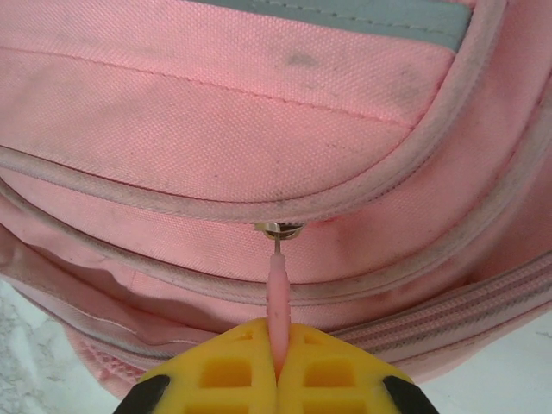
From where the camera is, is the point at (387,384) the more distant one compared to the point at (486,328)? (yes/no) no
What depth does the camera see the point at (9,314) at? approx. 254 mm
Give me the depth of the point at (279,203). approx. 93 mm
